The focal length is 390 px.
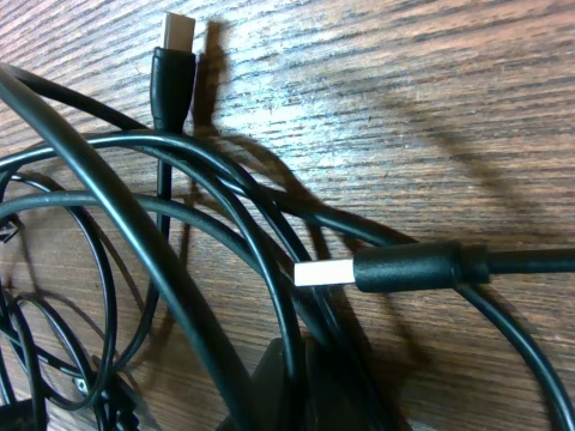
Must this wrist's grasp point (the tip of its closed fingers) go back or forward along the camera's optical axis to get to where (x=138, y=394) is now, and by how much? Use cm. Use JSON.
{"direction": "forward", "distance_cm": 4.9}

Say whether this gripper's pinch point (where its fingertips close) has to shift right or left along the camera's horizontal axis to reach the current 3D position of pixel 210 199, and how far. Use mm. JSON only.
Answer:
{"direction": "left", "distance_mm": 22}

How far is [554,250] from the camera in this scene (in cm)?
6.3

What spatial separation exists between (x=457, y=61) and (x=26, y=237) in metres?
0.167

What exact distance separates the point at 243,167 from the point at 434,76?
0.046 m

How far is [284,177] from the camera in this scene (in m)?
0.088

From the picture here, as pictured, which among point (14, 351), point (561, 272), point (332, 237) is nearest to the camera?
point (561, 272)

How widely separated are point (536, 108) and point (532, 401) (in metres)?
0.053

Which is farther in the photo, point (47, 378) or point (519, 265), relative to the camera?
point (47, 378)

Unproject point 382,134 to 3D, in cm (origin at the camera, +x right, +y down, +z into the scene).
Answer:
(1.8, -1.5, 7.4)

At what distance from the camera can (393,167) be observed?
74 millimetres

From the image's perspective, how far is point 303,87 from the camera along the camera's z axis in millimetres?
80

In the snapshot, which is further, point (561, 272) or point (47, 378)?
point (47, 378)

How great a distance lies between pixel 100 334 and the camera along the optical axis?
149mm

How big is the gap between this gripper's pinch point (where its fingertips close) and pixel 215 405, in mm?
44

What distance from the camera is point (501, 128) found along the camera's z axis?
6.3cm

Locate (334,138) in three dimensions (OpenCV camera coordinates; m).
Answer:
(0.010, -0.016, 0.079)

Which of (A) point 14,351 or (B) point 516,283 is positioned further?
(A) point 14,351

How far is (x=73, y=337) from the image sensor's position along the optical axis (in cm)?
15.6

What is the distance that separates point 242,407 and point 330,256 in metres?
0.041

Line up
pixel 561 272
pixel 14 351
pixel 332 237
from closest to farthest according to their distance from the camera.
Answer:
pixel 561 272 < pixel 332 237 < pixel 14 351

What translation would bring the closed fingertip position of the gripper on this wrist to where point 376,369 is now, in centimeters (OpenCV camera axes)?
(1.8, 0.0, -0.8)

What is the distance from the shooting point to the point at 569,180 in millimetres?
60

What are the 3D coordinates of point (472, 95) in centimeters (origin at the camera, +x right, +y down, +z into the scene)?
(3.1, -2.0, 6.4)

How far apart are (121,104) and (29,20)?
48mm

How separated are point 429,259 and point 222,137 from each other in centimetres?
5.6

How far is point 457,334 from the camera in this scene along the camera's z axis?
7.5cm
